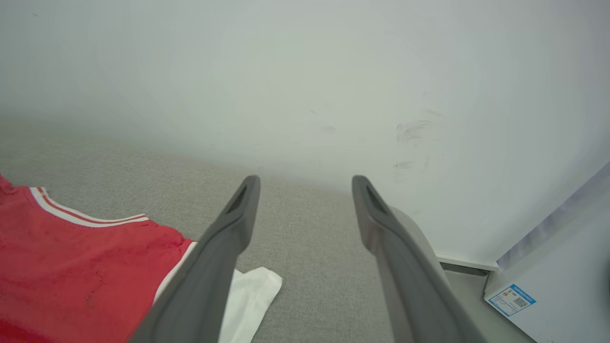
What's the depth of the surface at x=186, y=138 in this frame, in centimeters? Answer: roughly 56.6 centimeters
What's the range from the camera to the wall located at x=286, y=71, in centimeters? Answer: roughly 47.5 centimeters
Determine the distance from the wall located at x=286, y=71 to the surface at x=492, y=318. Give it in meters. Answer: roughly 0.965 meters
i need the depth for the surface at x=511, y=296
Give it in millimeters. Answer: roughly 683 millimeters
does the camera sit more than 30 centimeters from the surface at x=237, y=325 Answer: no
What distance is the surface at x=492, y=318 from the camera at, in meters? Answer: roughly 0.711 meters
